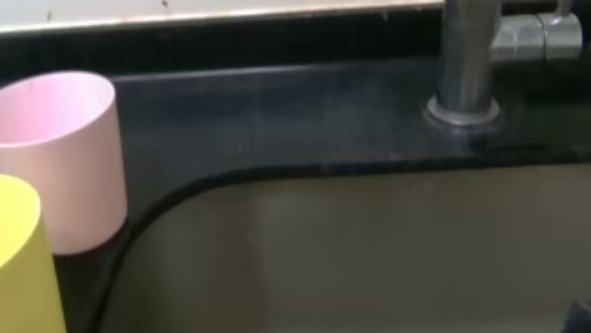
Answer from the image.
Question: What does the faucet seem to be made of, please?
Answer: The faucet seems to be made of silver-coloured metal.

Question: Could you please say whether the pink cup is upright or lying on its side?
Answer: It is upright.

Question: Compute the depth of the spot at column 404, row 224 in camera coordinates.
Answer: Looks like 16.4 inches.

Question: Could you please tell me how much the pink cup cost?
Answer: I'm sorry, but the photo doesn't show what the pink cup cost.

